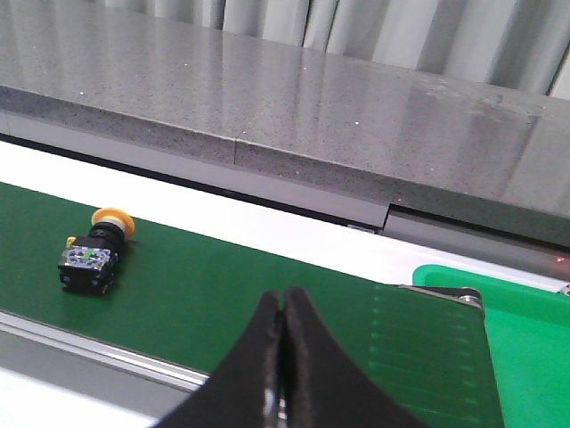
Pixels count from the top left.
Check if the spot at pixel (117, 251) is closer to camera than the spot at pixel (393, 126). Write 1 for yes and 0 for no.
1

Looking at this photo, is the spot at pixel (272, 20) farther from the camera than the spot at pixel (53, 154)? Write 1 for yes and 0 for no.
1

Depth estimate for the spot at pixel (282, 26), please.
109.2 cm

What is the distance between the camera and the spot at pixel (437, 63)?
107.7 cm

Could you estimate how far the spot at pixel (442, 51) is from the camera?
106.5 cm

How far is the spot at pixel (393, 126) away from the spot at pixel (53, 154)?
52.5 cm

